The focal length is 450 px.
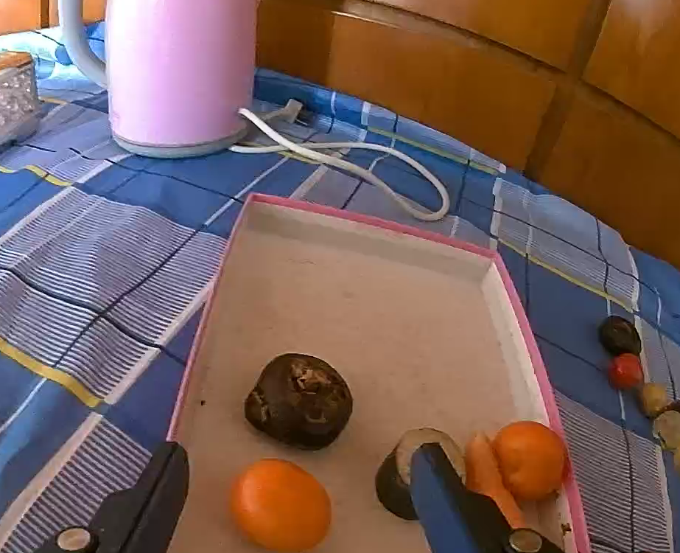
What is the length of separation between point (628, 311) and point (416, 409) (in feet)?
0.980

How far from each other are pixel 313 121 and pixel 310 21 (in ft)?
0.421

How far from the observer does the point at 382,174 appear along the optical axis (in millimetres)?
448

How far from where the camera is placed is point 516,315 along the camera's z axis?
27.7cm

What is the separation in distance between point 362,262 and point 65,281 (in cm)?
20.1

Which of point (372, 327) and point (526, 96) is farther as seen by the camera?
point (526, 96)

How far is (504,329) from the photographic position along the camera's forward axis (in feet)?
0.937

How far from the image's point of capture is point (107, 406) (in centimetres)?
18.8

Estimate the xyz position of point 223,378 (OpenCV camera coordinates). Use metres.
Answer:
(-0.058, 0.051, 0.217)

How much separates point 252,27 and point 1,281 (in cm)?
31.1

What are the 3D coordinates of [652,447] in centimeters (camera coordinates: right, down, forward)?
(24.3, 11.9, 26.6)

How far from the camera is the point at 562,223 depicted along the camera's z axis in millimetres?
476

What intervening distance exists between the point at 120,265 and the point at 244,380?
0.121 m

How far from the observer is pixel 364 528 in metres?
0.175

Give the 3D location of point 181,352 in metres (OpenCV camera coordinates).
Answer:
(-0.083, 0.039, 0.225)

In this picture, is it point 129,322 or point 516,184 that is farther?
point 516,184

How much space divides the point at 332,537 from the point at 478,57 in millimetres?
492

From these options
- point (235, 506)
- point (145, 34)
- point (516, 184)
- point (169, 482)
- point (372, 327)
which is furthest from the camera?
point (516, 184)

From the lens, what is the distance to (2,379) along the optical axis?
18.1 centimetres

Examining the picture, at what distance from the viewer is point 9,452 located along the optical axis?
0.151 m

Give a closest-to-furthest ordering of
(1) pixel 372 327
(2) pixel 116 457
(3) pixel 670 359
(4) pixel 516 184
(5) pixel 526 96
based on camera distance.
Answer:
1. (2) pixel 116 457
2. (1) pixel 372 327
3. (3) pixel 670 359
4. (5) pixel 526 96
5. (4) pixel 516 184

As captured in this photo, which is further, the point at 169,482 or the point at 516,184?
the point at 516,184

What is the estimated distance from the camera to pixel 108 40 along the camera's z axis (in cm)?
33.6
